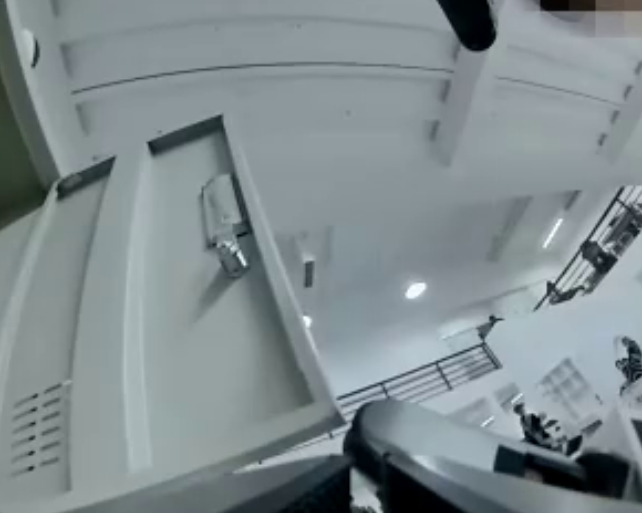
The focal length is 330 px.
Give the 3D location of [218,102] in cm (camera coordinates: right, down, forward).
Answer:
(-45.2, -67.0, 140.6)

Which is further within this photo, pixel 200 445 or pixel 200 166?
pixel 200 166

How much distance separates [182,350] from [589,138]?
3.23m

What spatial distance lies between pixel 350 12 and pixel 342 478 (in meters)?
1.65

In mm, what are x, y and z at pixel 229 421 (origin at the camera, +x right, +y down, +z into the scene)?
(-47, 79, 150)

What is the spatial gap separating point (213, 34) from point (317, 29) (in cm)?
42.2

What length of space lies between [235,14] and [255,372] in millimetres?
1471

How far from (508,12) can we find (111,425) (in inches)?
82.92

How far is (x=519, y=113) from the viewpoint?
1.88 meters

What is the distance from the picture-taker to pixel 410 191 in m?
1.93

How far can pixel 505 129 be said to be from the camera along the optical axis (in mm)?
1937

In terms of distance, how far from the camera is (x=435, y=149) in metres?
1.93

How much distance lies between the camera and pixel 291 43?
1.33 meters

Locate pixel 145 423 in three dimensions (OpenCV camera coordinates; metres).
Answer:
(-0.096, 0.086, 0.158)

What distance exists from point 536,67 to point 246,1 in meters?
1.67

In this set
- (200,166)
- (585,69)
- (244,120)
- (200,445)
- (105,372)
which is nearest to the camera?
(200,445)

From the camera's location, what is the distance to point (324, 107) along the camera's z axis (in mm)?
1569

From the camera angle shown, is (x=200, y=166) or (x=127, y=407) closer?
(x=127, y=407)

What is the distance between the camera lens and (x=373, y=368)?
246.24 inches

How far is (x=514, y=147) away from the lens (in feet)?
6.76

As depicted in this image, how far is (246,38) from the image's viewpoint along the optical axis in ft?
4.14

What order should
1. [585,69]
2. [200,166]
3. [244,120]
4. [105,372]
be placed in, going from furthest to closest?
1. [585,69]
2. [244,120]
3. [200,166]
4. [105,372]

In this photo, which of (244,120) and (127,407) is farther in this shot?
(244,120)
